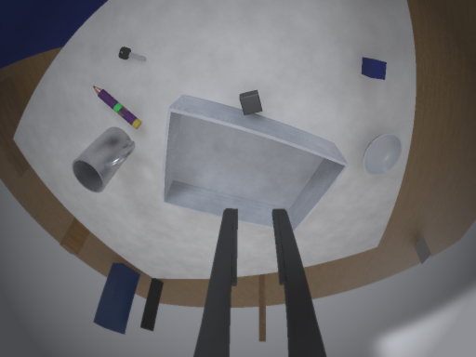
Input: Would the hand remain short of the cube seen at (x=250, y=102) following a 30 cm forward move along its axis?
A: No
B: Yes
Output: A
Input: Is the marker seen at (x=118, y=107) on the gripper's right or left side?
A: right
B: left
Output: B
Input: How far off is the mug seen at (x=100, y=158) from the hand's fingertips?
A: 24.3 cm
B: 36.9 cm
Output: A
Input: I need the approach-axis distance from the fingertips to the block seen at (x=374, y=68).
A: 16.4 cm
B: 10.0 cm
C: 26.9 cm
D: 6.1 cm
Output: A
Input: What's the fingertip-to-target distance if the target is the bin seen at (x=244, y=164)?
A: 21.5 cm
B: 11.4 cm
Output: A
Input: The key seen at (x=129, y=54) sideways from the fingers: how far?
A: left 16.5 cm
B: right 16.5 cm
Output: A
